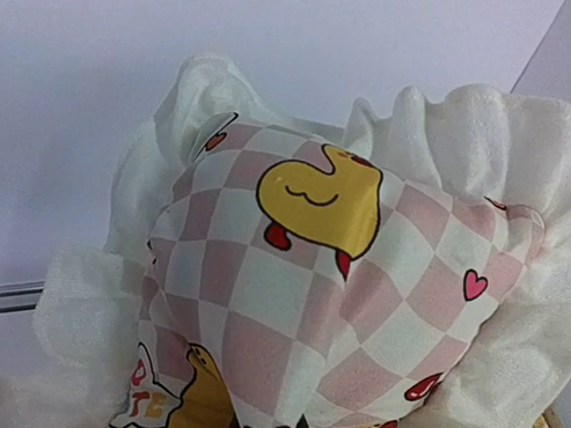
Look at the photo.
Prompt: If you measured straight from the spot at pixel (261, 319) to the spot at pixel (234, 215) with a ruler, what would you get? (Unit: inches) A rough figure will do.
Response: 1 in

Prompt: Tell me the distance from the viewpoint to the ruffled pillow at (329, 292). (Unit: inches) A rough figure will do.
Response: 3 in

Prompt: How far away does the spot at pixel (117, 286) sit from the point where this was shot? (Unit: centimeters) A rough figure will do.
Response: 13 cm

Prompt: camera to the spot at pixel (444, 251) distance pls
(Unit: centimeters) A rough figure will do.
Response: 9 cm

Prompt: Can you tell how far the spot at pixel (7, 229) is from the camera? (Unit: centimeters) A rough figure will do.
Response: 43 cm

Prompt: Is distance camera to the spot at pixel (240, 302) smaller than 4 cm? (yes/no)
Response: No

